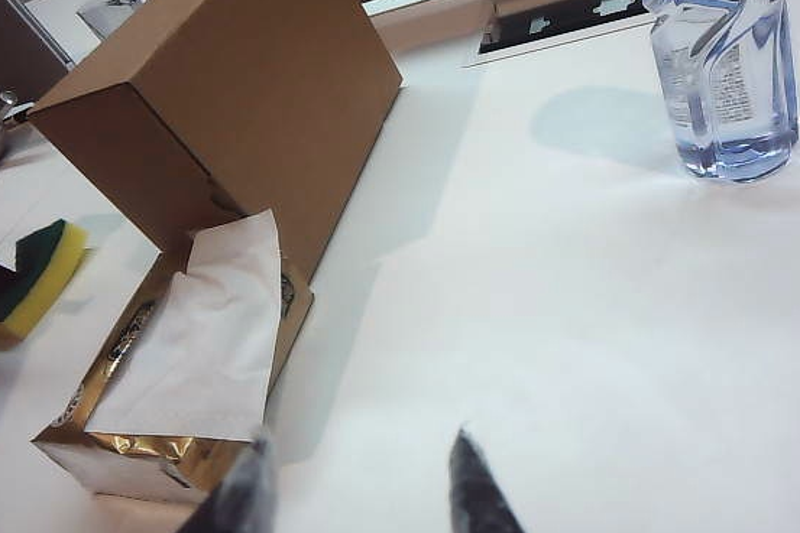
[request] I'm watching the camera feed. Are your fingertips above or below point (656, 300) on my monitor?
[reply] below
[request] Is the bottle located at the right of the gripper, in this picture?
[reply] yes
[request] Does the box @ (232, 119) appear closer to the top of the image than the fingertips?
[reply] yes
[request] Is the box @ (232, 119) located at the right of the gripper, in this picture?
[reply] no
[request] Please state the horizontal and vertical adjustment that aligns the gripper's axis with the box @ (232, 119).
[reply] left by 11.4 cm and down by 8.8 cm
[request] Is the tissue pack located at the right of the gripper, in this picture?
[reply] no
